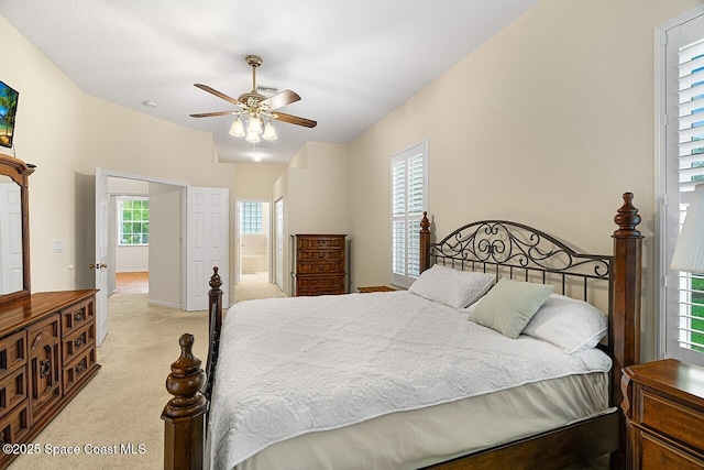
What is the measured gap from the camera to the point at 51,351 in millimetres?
2510

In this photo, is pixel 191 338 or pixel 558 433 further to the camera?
pixel 558 433

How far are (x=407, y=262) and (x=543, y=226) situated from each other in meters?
1.97

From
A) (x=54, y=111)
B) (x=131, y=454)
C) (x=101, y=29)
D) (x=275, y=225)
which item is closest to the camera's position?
(x=131, y=454)

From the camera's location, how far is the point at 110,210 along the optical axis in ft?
27.1

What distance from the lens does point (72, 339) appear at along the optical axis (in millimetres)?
2816

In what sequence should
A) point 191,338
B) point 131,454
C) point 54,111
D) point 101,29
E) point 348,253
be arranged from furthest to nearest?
point 348,253 > point 54,111 > point 101,29 > point 131,454 > point 191,338

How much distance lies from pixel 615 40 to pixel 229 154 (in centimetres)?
680

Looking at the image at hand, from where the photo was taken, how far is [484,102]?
9.70ft

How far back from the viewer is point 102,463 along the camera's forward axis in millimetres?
2000

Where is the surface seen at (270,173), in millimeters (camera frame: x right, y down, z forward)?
(-2049, -1540, 8531)

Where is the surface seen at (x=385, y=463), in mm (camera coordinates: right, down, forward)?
(125, 849, 1267)

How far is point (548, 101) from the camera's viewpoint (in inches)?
93.5

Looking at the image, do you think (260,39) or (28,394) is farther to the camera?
(260,39)

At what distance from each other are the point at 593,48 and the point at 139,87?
435cm

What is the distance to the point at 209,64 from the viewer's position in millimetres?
3311

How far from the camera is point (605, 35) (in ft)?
6.61

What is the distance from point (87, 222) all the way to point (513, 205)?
478 centimetres

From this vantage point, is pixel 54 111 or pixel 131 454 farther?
pixel 54 111

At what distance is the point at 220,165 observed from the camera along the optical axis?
590 cm

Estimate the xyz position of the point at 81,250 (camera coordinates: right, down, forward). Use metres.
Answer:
(-3.23, 0.18, 4.08)

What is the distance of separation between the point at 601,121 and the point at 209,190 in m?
5.36

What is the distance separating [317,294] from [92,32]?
414 centimetres
